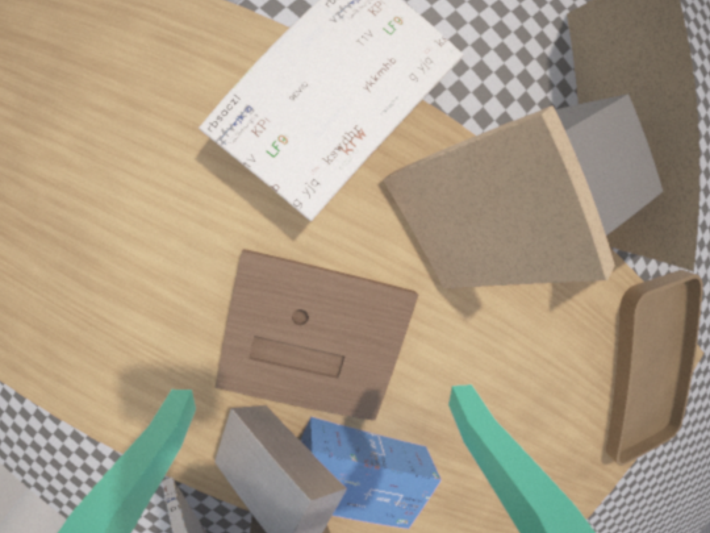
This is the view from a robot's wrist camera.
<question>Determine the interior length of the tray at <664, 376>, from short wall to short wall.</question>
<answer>6.0 inches</answer>
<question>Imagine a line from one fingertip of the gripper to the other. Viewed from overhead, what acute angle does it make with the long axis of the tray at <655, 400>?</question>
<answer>78°</answer>
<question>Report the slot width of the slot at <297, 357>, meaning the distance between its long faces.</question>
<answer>0.6 inches</answer>
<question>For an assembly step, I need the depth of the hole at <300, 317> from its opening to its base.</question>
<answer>0.2 inches</answer>
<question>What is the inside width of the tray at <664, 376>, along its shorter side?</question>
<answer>3.3 inches</answer>
